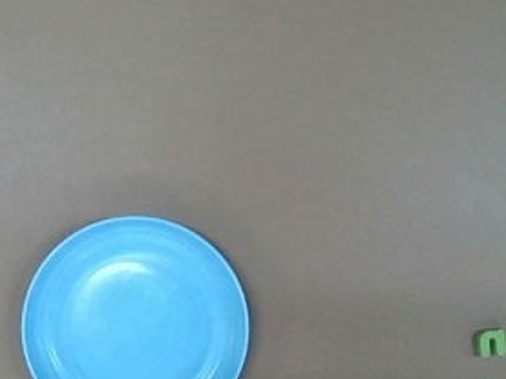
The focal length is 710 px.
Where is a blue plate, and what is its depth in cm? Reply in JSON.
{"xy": [135, 329], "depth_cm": 63.6}
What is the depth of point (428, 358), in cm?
64.6
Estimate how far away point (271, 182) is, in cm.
63.4
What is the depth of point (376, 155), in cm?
63.3
